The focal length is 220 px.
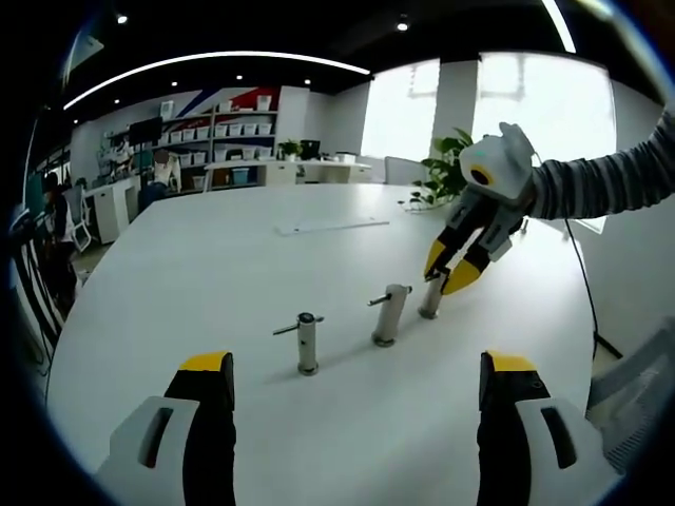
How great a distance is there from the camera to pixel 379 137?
3.822 meters

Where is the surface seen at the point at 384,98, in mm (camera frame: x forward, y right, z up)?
(3480, 619, 3075)

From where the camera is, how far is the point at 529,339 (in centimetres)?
22.1

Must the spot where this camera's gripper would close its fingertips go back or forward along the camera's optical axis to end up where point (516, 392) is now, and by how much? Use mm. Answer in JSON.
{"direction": "back", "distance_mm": 58}

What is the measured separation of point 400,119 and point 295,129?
274.1cm

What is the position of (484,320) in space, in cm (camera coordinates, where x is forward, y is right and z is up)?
(25.8, 18.1, -8.6)

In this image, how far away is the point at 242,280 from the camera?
11.18 inches

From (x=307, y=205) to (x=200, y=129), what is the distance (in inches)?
195.39

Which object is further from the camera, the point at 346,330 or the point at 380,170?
the point at 380,170

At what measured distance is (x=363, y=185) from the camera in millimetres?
1201

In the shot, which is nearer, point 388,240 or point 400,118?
point 388,240

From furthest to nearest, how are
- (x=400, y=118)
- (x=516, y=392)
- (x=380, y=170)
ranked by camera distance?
(x=380, y=170) → (x=400, y=118) → (x=516, y=392)

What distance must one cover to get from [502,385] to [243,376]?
189mm

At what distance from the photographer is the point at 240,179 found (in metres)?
4.142

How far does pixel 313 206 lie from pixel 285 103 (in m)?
5.368

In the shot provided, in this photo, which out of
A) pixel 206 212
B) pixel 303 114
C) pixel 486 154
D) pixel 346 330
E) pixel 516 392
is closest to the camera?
pixel 516 392

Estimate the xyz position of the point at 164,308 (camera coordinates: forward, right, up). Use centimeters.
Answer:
(20.2, -23.7, -6.3)

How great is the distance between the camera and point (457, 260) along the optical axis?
1.396 feet

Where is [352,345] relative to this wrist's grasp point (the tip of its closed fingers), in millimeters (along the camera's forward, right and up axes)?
(97, -3, -29)

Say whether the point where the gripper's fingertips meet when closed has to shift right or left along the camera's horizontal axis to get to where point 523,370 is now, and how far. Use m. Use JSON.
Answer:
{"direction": "right", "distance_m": 0.075}

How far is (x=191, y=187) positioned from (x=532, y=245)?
18.265 ft

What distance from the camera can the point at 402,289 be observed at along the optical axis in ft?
0.637

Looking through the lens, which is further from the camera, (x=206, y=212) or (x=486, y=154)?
(x=206, y=212)

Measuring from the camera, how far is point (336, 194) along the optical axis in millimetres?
866

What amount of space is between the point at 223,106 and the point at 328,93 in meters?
2.754

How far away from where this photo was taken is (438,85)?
7.567ft

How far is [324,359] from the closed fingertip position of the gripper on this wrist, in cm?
8.9
